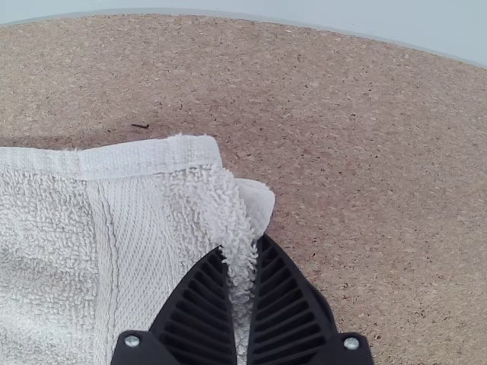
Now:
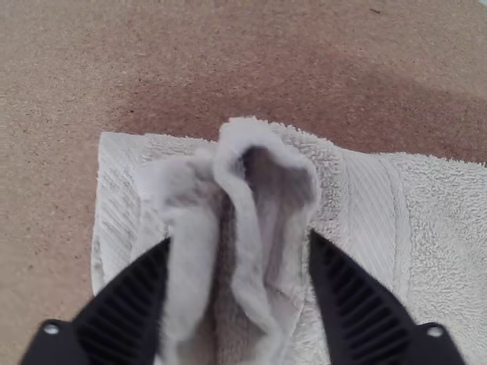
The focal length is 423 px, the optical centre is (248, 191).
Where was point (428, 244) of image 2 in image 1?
out of view
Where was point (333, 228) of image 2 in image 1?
out of view
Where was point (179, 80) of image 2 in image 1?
out of view
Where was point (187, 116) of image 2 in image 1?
out of view
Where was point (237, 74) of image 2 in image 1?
out of view
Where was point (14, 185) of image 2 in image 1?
out of view
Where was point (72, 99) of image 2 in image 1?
out of view
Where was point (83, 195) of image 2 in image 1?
out of view
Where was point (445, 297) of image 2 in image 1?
out of view
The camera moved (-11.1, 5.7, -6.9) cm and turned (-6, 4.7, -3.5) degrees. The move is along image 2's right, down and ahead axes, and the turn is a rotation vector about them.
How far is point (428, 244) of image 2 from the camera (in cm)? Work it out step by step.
Match in image 1: out of view, so can't triangulate
Estimated depth ≈ 18.4 cm
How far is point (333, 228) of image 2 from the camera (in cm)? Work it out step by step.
Match in image 1: out of view, so can't triangulate
Estimated depth ≈ 17.3 cm
